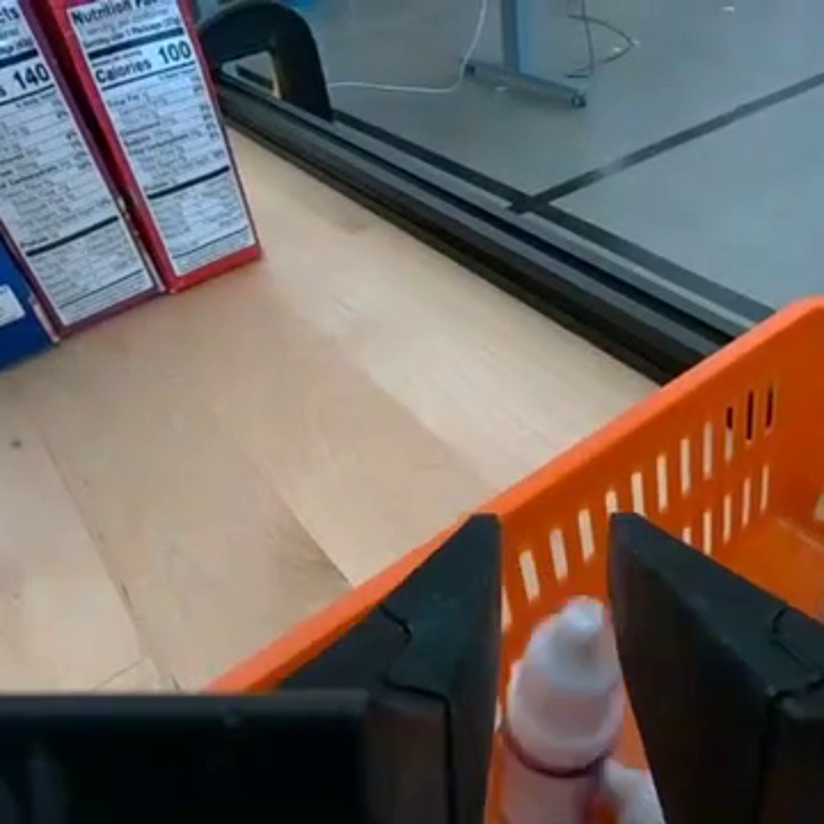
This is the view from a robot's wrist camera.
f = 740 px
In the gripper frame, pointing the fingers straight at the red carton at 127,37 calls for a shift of 12.7 cm left and 8.8 cm up.
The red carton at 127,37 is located 23.2 cm from the end effector's fingertips.
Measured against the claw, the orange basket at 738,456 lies right.
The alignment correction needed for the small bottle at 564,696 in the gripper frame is 0.1 cm right and 1.7 cm down.
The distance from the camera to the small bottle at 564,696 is 10.2 cm.
